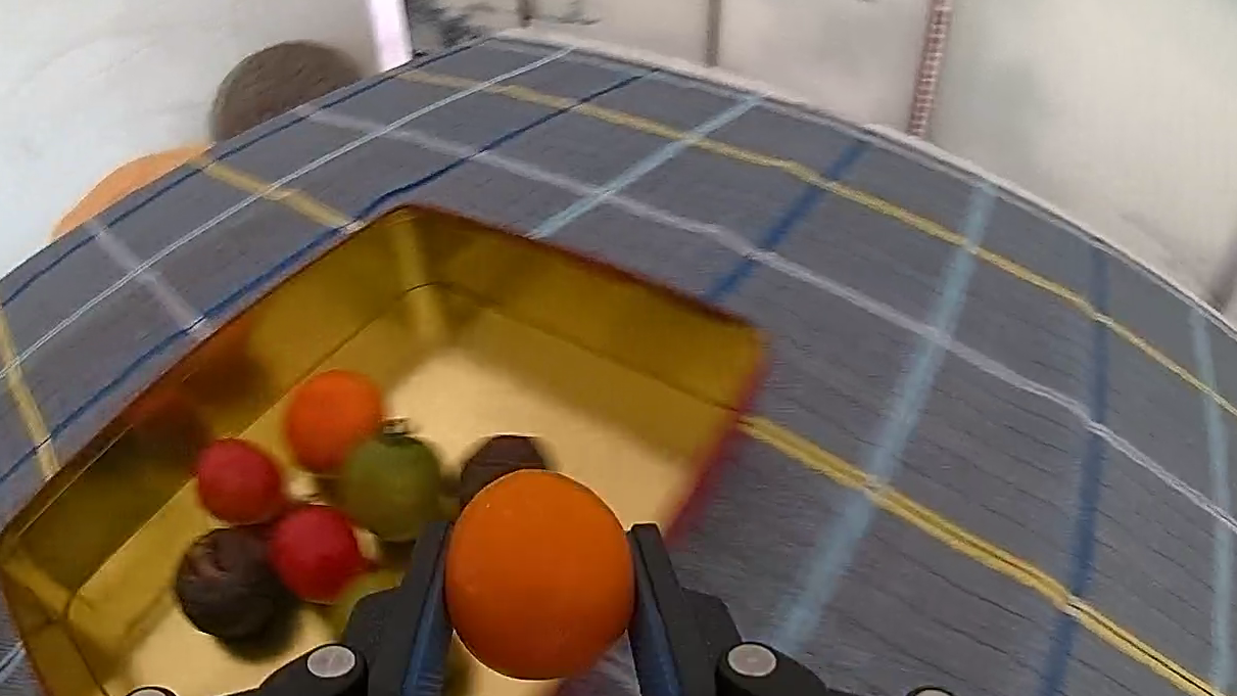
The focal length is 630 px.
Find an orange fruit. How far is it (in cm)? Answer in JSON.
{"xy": [539, 574], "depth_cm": 9.7}
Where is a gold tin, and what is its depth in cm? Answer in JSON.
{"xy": [61, 639], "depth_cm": 16.7}
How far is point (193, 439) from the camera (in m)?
0.228
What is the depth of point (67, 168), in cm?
119.9
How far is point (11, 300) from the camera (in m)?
0.354
